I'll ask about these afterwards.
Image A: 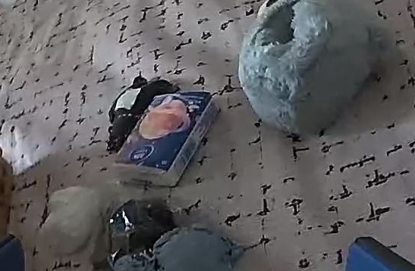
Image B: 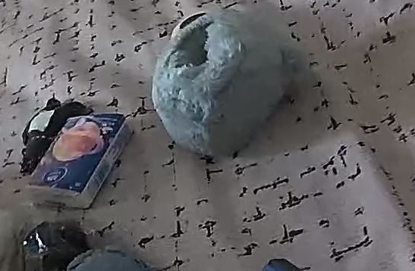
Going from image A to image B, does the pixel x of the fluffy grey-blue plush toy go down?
yes
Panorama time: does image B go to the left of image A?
no
